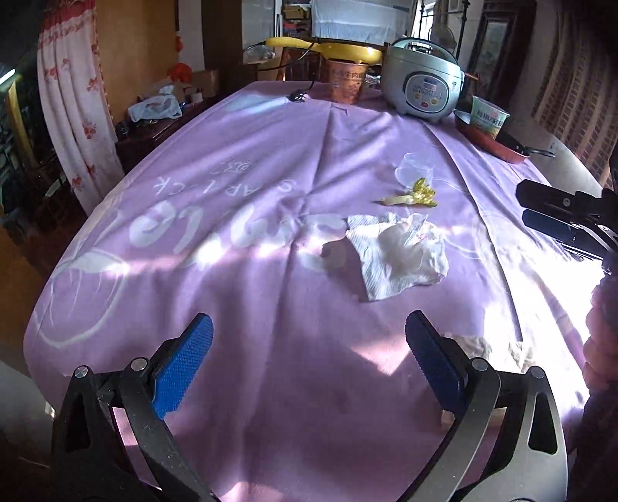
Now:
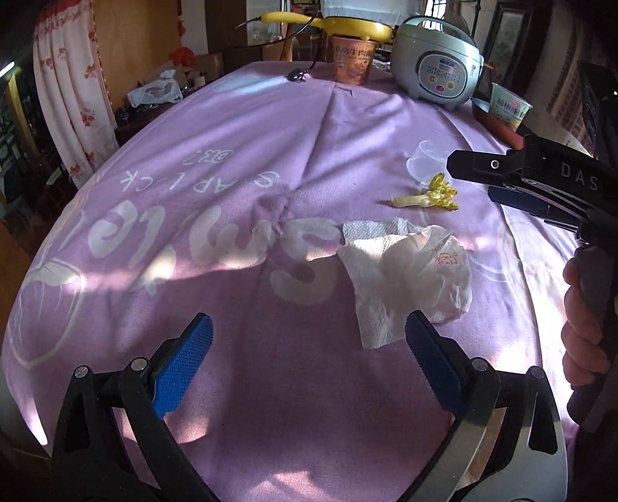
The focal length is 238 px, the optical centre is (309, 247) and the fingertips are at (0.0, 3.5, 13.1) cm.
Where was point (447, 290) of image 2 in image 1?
[427, 258]
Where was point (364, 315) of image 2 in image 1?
[368, 276]
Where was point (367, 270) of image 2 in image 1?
[368, 246]
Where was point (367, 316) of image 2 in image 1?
[370, 276]
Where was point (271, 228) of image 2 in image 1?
[293, 221]
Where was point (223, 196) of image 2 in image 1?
[251, 198]
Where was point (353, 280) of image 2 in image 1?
[359, 253]
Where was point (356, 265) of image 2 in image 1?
[360, 243]
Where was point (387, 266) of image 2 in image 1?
[382, 243]
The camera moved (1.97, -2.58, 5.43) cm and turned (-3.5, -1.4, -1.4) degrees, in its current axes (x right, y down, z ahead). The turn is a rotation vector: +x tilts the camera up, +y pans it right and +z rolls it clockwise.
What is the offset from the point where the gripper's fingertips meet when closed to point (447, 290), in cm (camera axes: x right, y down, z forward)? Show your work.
Same point in image 1: (427, 258)
Lens distortion: too large to triangulate
Depth ≈ 12.2 cm
Right of the camera ≈ 8.1 cm
Down from the camera ≈ 2.6 cm
From the fingertips = (right, down, depth) - fingertips = (8.1, 2.6, 12.2) - (0.0, 3.5, 13.1) = (8.1, -0.9, -0.9) cm
Between the fingers? no
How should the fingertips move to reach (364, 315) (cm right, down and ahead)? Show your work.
Same point in image 1: (368, 276)
Lens distortion: small
With the camera's turn undone = (368, 276) rotated by (3.5, 1.4, 1.4) degrees = (373, 263)
Disparity in y = 263 - 315 = -52 px
Pixels from centre = 263 - 247 = 16 px
Depth = (focal length * move down - pixels from centre * move ahead) / disparity = (238 * (-2.58) - 16 * 5.43) / (-52) = (-614.04 - 86.88) / (-52) = -700.92 / (-52) = 13.5 cm
Right of the camera ≈ 3.3 cm
Down from the camera ≈ 4.1 cm
From the fingertips = (right, down, depth) - fingertips = (3.3, 4.1, 13.5) - (0.0, 3.5, 13.1) = (3.3, 0.6, 0.4) cm
Between the fingers? maybe
